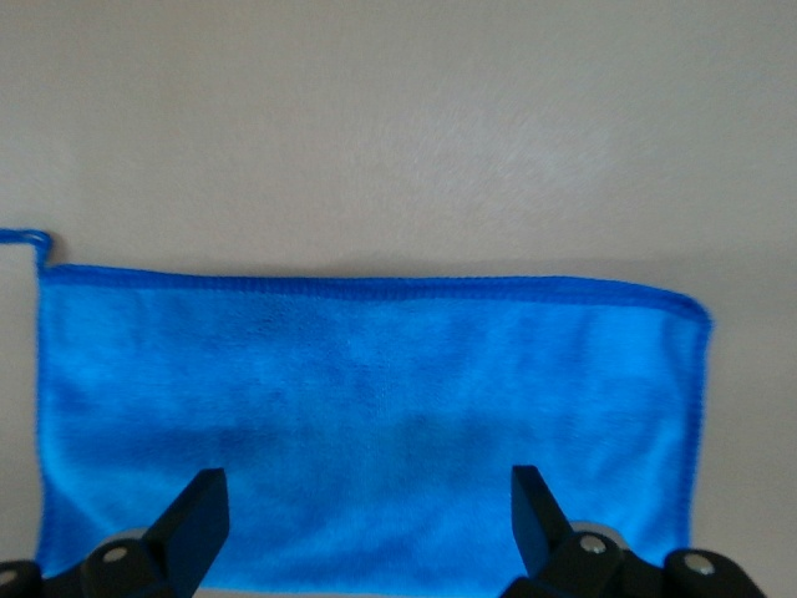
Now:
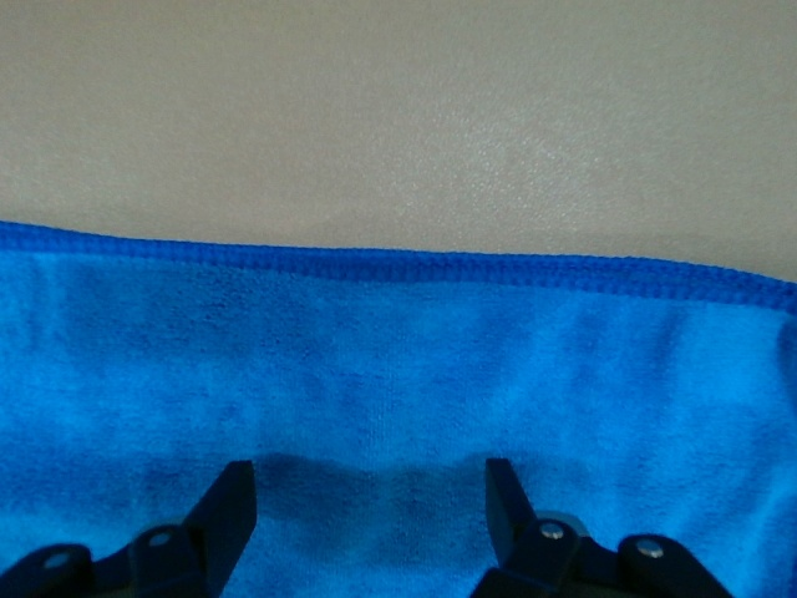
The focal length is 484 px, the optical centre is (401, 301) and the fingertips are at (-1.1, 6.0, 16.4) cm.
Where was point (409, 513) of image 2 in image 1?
[406, 463]
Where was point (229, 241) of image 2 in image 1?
[272, 275]
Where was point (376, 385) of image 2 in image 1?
[379, 372]
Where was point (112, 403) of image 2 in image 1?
[193, 392]
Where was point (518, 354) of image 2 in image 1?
[478, 347]
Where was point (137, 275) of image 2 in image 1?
[209, 302]
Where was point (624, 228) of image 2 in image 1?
[552, 254]
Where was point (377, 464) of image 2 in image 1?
[382, 428]
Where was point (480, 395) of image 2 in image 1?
[452, 377]
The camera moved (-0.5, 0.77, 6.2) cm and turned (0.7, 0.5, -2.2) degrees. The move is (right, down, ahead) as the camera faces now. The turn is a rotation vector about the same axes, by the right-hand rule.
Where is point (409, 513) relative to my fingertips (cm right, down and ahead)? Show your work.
Same point in image 1: (406, 463)
Lens distortion: small
With the camera's turn undone = (406, 463) rotated by (-0.7, -0.5, 2.2) degrees = (395, 470)
Disparity in y = 470 - 513 = -43 px
Pixels from centre = 470 - 301 = 169 px
Depth = (focal length * move down - pixels from centre * move ahead) / disparity = (484 * 0.77 - 169 * 6.2) / (-43) = (372.68 - 1047.8) / (-43) = -675.12 / (-43) = 15.7 cm
Right of the camera = (x - centre x) * depth / focal length = (409 - 401) * 15.7 / 484 = 0.3 cm
Down from the camera = (y - centre y) * depth / focal length = (513 - 301) * 15.7 / 484 = 6.9 cm
From the fingertips = (right, down, depth) - fingertips = (0.3, 6.9, 15.7) - (-1.1, 6.0, 16.4) = (1.4, 0.9, -0.7) cm
Between the fingers? yes
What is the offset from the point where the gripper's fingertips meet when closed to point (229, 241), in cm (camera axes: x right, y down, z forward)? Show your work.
Same point in image 1: (272, 275)
Lens distortion: small
With the camera's turn undone = (272, 275) rotated by (-0.7, -0.5, 2.2) degrees = (269, 276)
Disparity in x = 269 - 229 = 40 px
Pixels from centre = 269 - 401 = -132 px
Depth = (focal length * move right - pixels from centre * move ahead) / disparity = (484 * (-0.5) - (-132) * 6.2) / 40 = (-242 - (-818.4)) / 40 = 576.4 / 40 = 14.4 cm
Right of the camera = (x - centre x) * depth / focal length = (229 - 401) * 14.4 / 484 = -5.1 cm
Down from the camera = (y - centre y) * depth / focal length = (241 - 301) * 14.4 / 484 = -1.8 cm
From the fingertips = (right, down, depth) - fingertips = (-5.1, -1.8, 14.4) - (-1.1, 6.0, 16.4) = (-4.0, -7.8, -2.0) cm
Between the fingers? no
